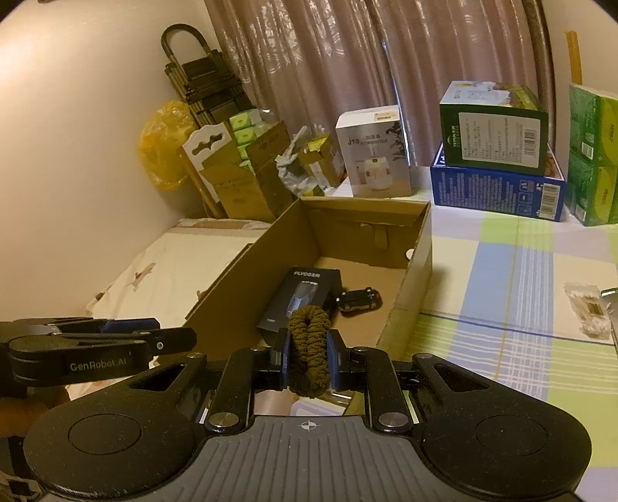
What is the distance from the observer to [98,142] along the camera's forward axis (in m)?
1.12

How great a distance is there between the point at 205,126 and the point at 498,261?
58.55 inches

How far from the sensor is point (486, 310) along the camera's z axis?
13.72 inches

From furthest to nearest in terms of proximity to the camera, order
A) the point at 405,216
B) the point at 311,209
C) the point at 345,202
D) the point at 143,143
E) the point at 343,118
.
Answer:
the point at 143,143, the point at 343,118, the point at 311,209, the point at 345,202, the point at 405,216

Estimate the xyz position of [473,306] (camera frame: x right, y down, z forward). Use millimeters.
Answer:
(235, 56, 362)

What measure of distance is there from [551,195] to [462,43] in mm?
1109

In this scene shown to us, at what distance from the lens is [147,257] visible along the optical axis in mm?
1431

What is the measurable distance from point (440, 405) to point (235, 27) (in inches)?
82.68

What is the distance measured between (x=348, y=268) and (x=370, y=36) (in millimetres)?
1301

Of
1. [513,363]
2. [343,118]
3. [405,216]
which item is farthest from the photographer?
[343,118]

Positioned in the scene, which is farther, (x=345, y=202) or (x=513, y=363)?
(x=345, y=202)

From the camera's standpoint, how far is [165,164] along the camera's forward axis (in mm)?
1317

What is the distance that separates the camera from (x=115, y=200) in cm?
128.5

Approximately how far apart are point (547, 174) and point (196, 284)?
3.827 feet

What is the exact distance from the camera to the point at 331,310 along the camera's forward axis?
1.363 ft

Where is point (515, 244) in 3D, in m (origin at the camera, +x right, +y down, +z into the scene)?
(0.362, -0.040, 0.410)

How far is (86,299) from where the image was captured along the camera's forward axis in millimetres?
1241

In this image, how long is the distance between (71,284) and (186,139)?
0.99m

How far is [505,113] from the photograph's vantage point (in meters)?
0.35

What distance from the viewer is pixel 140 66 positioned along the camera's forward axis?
1159 millimetres

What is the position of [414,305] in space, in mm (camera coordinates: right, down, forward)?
(129, 47, 336)

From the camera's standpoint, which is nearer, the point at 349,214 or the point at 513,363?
the point at 513,363

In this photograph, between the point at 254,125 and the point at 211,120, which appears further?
the point at 211,120
